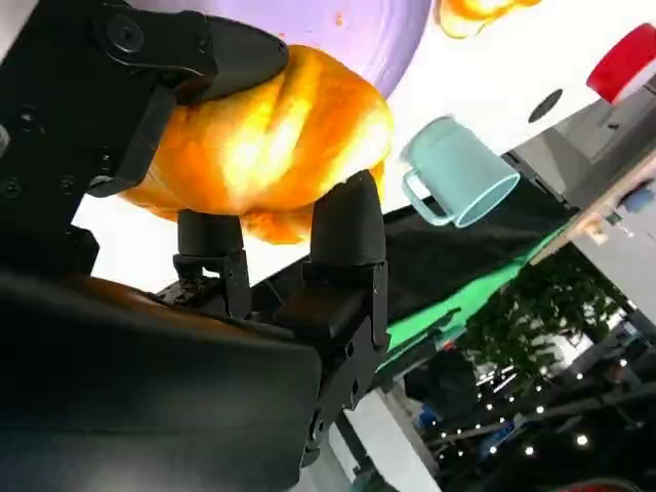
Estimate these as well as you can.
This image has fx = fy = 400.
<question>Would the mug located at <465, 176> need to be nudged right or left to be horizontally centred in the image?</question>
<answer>left</answer>
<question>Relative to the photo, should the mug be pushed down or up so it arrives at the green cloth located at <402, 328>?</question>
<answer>down</answer>
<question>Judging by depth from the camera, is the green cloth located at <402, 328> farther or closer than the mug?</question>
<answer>farther</answer>
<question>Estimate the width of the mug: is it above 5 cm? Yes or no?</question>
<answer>yes</answer>
